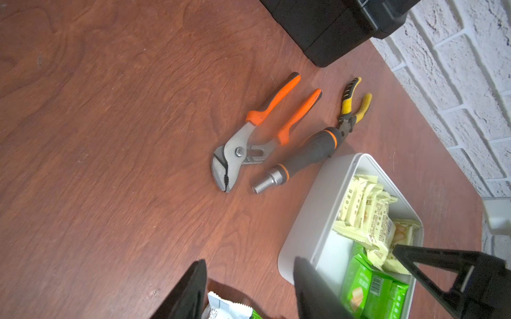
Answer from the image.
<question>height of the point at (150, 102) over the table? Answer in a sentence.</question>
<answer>It's 0.0in up.</answer>
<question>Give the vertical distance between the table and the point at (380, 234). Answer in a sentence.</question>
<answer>It's 1.7in up.</answer>
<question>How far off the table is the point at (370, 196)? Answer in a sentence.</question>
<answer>It's 1.7in up.</answer>
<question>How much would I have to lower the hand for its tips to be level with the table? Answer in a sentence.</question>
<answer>The tips are 4.5in up.</answer>
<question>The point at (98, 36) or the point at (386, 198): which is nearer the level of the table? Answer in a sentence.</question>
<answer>The point at (98, 36) is lower.</answer>
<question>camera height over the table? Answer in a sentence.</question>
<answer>The camera is at 8.0in.</answer>
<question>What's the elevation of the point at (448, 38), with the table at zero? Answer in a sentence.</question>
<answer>It's 3.4in up.</answer>
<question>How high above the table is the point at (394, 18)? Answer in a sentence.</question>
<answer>Its height is 4.5in.</answer>
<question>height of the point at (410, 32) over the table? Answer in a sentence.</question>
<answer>It's 1.9in up.</answer>
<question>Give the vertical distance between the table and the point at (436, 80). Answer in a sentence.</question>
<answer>Its height is 1.8in.</answer>
